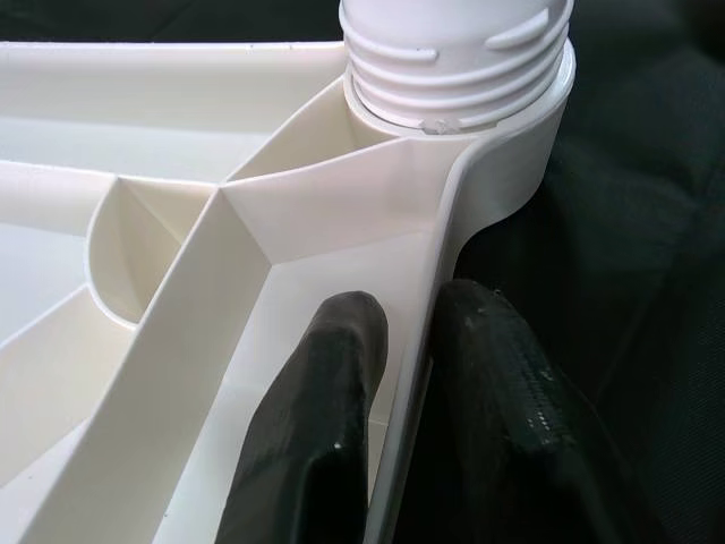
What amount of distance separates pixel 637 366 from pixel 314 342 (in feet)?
0.25

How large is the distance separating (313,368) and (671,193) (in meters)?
0.12

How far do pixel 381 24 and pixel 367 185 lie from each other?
0.136ft

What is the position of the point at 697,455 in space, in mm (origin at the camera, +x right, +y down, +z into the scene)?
(66, 36, 91)

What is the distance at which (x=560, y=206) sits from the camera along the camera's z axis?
13.1cm

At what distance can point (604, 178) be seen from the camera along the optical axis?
5.19 inches

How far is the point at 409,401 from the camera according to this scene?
0.08 metres

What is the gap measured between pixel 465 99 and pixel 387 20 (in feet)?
0.08

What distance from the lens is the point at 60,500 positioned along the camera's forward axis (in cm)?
9.1

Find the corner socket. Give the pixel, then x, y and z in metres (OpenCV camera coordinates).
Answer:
(460, 98), at (0.022, -0.040, 0.105)

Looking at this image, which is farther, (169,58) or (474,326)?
(169,58)

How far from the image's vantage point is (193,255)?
0.405 feet

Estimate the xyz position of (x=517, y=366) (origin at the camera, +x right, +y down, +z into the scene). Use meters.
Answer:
(0.021, 0.013, 0.063)

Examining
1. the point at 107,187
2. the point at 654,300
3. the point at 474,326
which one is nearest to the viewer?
the point at 474,326

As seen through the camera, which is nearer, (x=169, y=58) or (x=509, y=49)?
(x=509, y=49)

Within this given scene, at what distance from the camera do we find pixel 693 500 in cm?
8.7

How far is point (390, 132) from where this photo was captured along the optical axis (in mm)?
119

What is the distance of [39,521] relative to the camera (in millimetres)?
87
